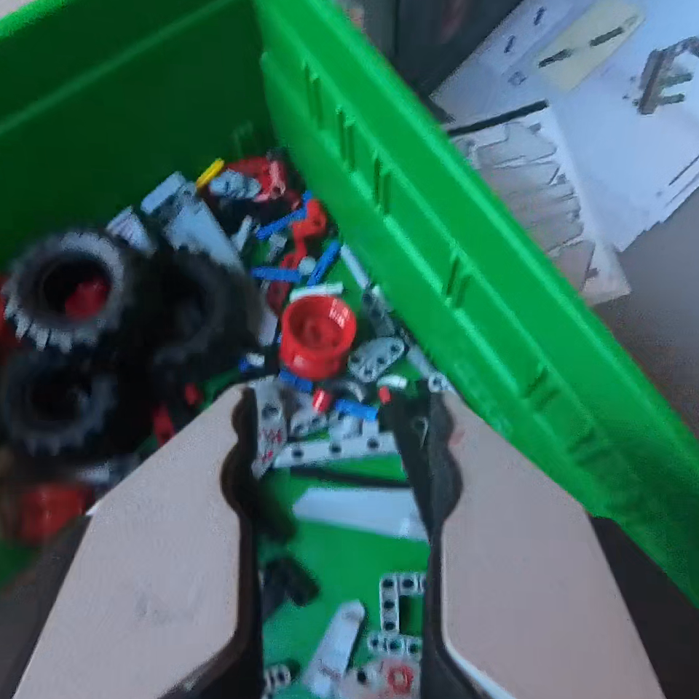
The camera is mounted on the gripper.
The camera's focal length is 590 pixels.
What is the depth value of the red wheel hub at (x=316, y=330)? ~0.256 m.
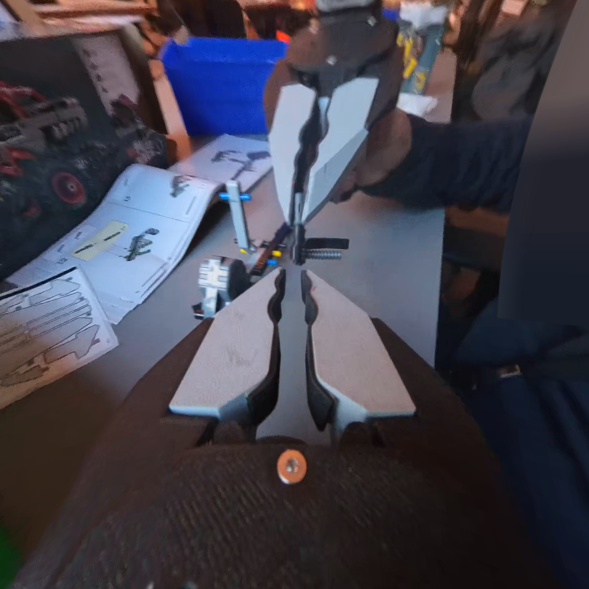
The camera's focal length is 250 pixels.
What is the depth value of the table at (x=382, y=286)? ~0.239 m.
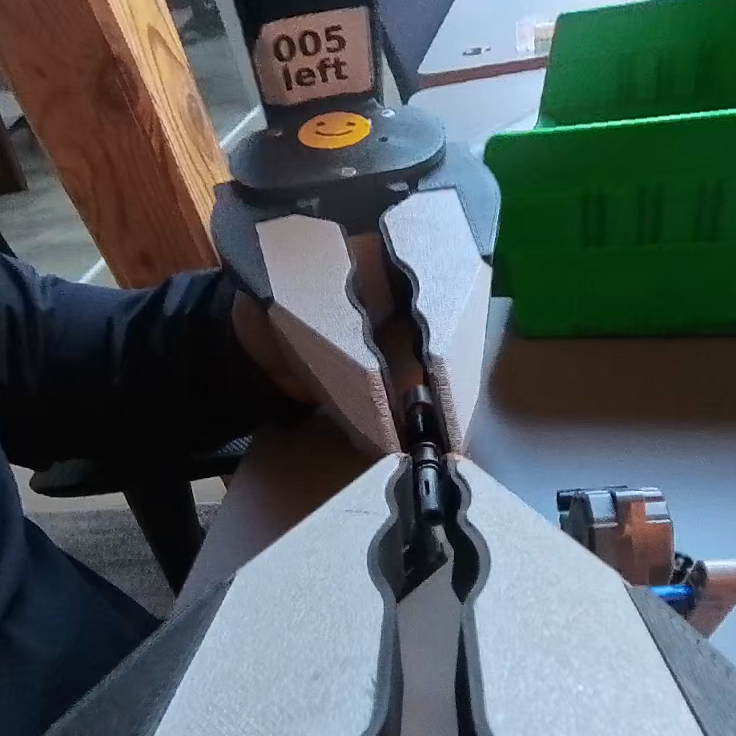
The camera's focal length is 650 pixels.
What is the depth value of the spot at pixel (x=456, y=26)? ~0.993 m.
